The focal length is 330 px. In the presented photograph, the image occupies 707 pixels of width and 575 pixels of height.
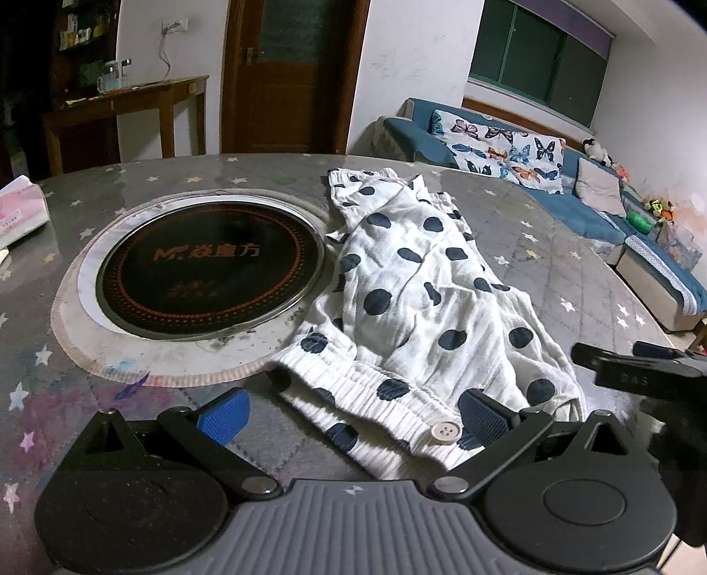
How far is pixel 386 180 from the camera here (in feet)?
1.480

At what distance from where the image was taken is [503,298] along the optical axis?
26.9cm

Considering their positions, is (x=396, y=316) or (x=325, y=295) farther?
(x=325, y=295)

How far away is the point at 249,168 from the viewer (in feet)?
1.581

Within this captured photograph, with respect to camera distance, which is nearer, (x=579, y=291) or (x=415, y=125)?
(x=579, y=291)

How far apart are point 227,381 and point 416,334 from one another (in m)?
0.127

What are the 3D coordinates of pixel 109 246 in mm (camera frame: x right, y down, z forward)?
(-276, -73, 289)

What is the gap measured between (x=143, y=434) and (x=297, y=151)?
248.5cm

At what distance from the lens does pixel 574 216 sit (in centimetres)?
173.8

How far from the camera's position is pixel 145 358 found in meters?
0.197

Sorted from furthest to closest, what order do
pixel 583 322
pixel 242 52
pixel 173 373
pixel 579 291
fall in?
pixel 242 52
pixel 579 291
pixel 583 322
pixel 173 373

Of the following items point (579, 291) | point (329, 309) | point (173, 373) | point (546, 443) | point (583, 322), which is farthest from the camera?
point (579, 291)

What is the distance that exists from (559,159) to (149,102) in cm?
271.1

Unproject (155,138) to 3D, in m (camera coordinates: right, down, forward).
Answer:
(-1.384, -1.196, 1.741)

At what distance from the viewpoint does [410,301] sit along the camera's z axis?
0.758 ft

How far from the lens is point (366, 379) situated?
199 millimetres

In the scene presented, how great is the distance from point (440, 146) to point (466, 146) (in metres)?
0.589

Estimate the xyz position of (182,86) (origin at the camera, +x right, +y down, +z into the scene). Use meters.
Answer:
(-0.840, -1.094, 1.158)

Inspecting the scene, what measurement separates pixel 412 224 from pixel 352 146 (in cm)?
207.9

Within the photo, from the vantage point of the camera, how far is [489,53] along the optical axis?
6.964 ft

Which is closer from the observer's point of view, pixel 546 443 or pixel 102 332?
pixel 546 443

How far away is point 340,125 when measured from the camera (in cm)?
196.7

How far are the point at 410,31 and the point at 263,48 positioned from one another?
3.277ft
